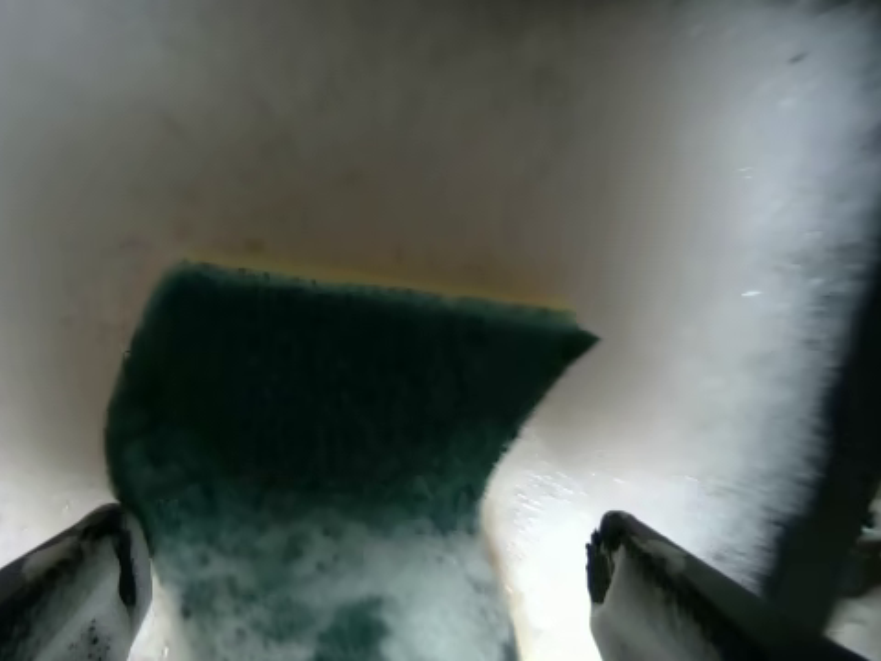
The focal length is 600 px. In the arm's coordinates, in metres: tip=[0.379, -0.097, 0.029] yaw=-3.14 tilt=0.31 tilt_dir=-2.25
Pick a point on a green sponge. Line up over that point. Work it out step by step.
Green sponge: pixel (322, 404)
Where the gripper would land: (356, 535)
Offset right in the image: about -0.005 m
Offset up in the image: about 0.023 m
Image right, in the arm's axes = (cos(yaw), sin(yaw)) = (cos(-3.14), sin(-3.14)) = (-1.000, -0.002)
Image up, in the arm's axes = (-sin(yaw), cos(yaw)) = (0.002, -1.000)
Move = offset right * image right + offset up * image up = -0.005 * (-1.000, -0.002) + 0.023 * (0.002, -1.000) = (0.005, -0.023) m
New position = tip + move = (0.379, -0.097) + (0.005, -0.023) = (0.384, -0.120) m
Distance to move = sqrt(0.005^2 + (-0.023)^2) = 0.024 m
Already lined up (within 0.02 m)? 0.024 >= 0.02, so no
